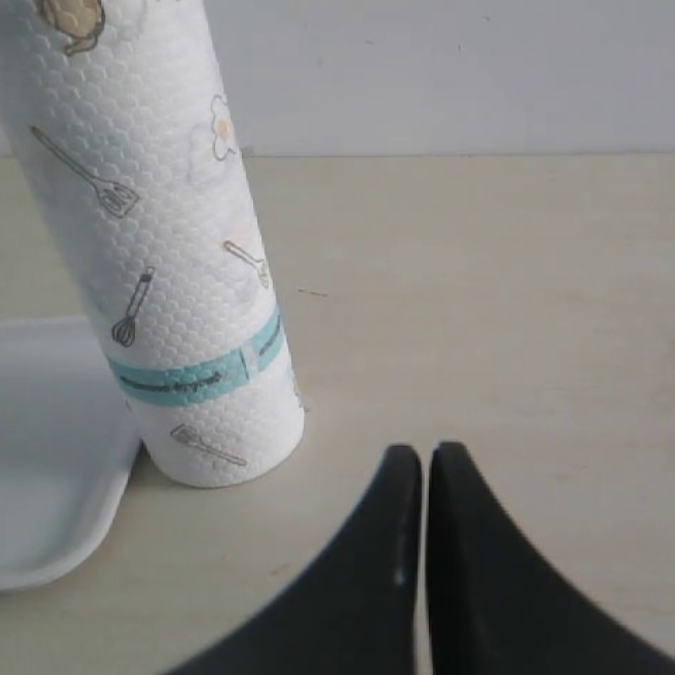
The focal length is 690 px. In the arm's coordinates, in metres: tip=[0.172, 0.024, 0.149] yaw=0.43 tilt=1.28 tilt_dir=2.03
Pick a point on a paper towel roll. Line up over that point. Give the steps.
Paper towel roll: at (106, 87)
Going straight down, the gripper lands: below the image
Offset right in the image ≈ -0.105 m
Offset up in the image ≈ 0.150 m
Image right, in the arm's axes = (cos(yaw), sin(yaw)) = (cos(0.43), sin(0.43)) = (0.909, 0.417)
Image up, in the arm's axes = (-sin(yaw), cos(yaw)) = (-0.417, 0.909)
Move = offset right * image right + offset up * image up = -0.105 * (0.909, 0.417) + 0.150 * (-0.417, 0.909) = (-0.158, 0.093) m
Target = tip + move = (0.172, 0.024) + (-0.158, 0.093) = (0.014, 0.117) m
Distance to move = sqrt((-0.158)^2 + 0.093^2) = 0.183 m
Lined up to begin with (within 0.02 m)? 0.183 >= 0.02, so no
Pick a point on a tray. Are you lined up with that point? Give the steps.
Tray: at (59, 432)
Going straight down, the gripper lands: below the image
Offset right in the image ≈ -0.209 m
Offset up in the image ≈ 0.185 m
Image right, in the arm's axes = (cos(yaw), sin(yaw)) = (cos(0.43), sin(0.43)) = (0.909, 0.417)
Image up, in the arm's axes = (-sin(yaw), cos(yaw)) = (-0.417, 0.909)
Move = offset right * image right + offset up * image up = -0.209 * (0.909, 0.417) + 0.185 * (-0.417, 0.909) = (-0.267, 0.081) m
Target = tip + move = (0.172, 0.024) + (-0.267, 0.081) = (-0.095, 0.105) m
Distance to move = sqrt((-0.267)^2 + 0.081^2) = 0.279 m
Lined up (within 0.02 m)? 0.279 >= 0.02, so no
